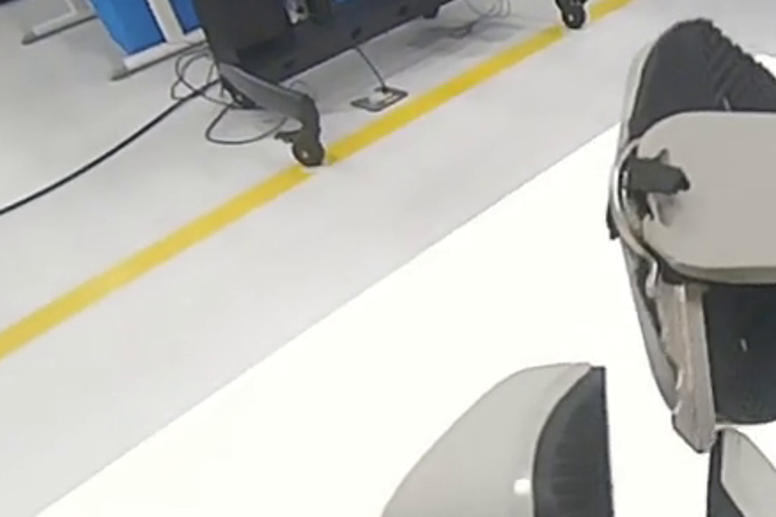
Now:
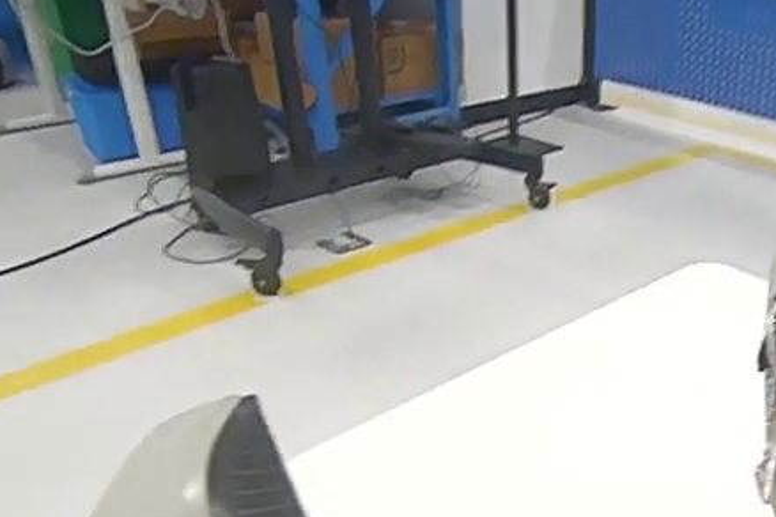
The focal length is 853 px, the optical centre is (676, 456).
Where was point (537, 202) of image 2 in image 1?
[572, 21]
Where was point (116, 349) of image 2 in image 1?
[178, 244]
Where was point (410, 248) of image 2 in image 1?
[446, 94]
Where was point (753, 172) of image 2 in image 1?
out of view
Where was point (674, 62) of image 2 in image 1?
out of view
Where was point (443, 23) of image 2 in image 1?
out of view
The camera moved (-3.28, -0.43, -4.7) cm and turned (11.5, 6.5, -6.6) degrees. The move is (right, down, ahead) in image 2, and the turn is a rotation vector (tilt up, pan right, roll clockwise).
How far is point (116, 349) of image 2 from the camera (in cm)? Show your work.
Same point in image 1: (178, 244)
Lens distortion: too large to triangulate
Estimated depth ≈ 181.0 cm
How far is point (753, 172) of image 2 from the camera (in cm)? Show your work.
Same point in image 1: out of view, so can't triangulate
Estimated depth ≈ 326.2 cm
